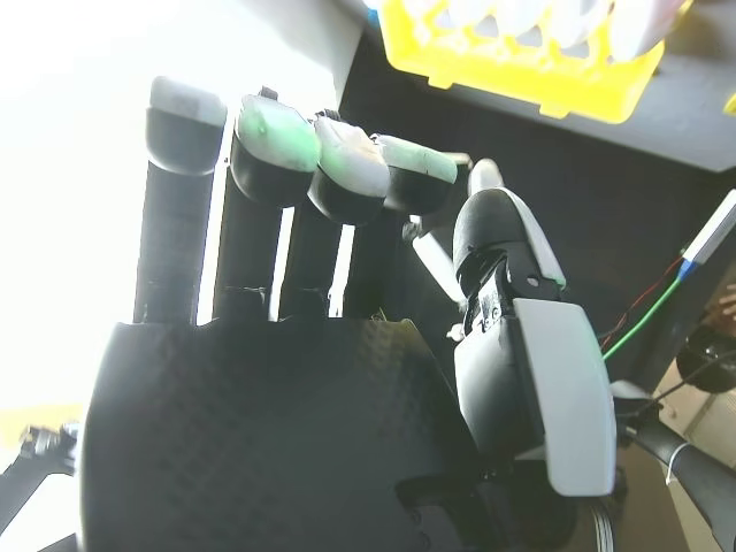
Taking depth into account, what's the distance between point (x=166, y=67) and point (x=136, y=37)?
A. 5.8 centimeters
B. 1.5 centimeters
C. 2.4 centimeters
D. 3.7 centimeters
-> D
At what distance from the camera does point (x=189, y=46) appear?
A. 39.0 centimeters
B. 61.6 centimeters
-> A
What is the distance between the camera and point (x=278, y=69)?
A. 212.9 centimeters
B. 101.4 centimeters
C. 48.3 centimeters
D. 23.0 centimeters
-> C
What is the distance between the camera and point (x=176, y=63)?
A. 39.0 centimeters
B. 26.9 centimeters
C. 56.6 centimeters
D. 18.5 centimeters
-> A
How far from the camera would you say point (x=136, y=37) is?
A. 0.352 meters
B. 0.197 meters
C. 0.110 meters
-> A
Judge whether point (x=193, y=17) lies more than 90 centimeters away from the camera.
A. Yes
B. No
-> B
